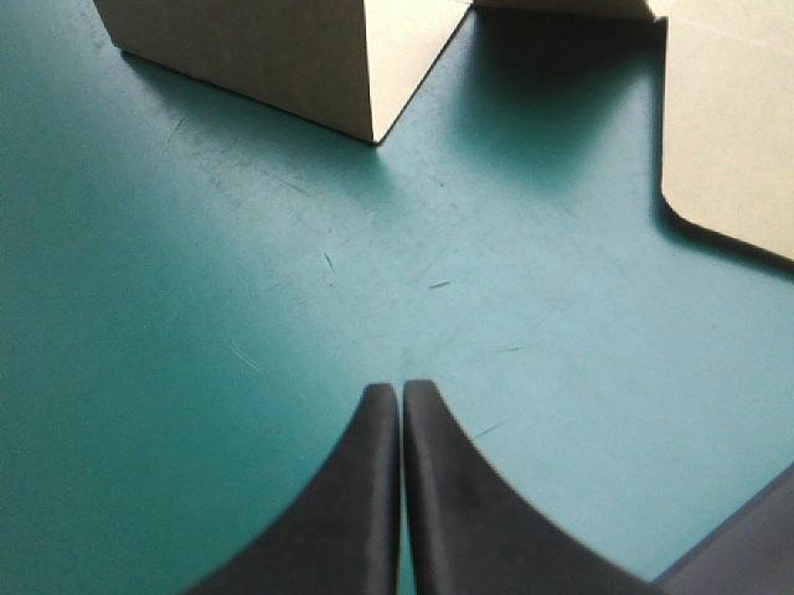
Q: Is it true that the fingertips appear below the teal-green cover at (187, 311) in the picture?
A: Yes.
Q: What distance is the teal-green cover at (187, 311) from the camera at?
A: The camera is 27.2 cm from the teal-green cover at (187, 311).
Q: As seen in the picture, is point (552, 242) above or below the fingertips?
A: In the picture, point (552, 242) is above the fingertips.
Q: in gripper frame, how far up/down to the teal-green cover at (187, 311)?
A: The TCP, moving up or down in the tool frame to center on the teal-green cover at (187, 311), needs to go 4.3 cm down.
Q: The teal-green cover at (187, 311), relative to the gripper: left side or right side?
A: Hmm, left.
